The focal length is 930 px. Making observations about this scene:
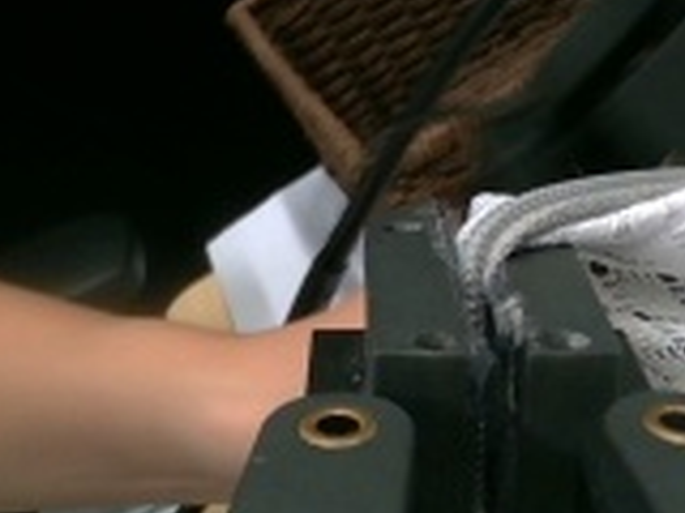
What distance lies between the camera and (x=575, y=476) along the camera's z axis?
0.079m

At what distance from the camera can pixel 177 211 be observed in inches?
38.91

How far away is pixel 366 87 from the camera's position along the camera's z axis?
0.570 m

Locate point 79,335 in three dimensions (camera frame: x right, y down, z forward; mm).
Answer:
(-82, 25, 297)

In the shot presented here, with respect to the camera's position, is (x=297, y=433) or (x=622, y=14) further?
(x=622, y=14)

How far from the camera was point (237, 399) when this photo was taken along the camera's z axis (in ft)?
0.799

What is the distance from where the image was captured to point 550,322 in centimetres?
8.3

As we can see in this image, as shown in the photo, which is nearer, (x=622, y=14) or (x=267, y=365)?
(x=622, y=14)

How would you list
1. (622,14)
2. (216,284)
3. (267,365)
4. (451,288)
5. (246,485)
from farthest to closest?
(216,284) > (267,365) > (622,14) > (451,288) > (246,485)

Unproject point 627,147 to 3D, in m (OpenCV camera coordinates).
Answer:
(0.046, -0.018, 0.149)

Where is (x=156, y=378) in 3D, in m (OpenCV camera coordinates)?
(-0.052, 0.034, 0.265)

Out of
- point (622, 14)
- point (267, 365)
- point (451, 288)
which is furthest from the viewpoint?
point (267, 365)

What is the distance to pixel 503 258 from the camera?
98 millimetres

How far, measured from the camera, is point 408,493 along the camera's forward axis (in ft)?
0.215

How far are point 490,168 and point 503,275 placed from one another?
0.251 feet

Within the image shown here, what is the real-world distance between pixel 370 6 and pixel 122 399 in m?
0.343

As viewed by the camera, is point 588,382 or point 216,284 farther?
point 216,284

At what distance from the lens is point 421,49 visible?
0.566 m

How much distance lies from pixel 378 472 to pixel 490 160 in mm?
108

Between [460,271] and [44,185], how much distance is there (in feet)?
2.957

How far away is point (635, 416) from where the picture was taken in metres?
0.072

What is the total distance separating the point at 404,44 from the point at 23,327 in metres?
0.327
